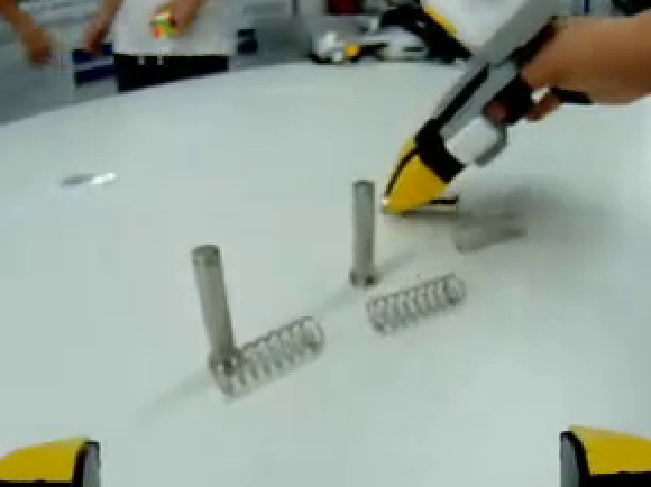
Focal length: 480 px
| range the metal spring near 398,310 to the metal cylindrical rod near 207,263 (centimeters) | 10.8 |
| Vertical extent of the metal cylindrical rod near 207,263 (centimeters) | 5.8 |
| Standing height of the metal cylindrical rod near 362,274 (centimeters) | 5.7 |
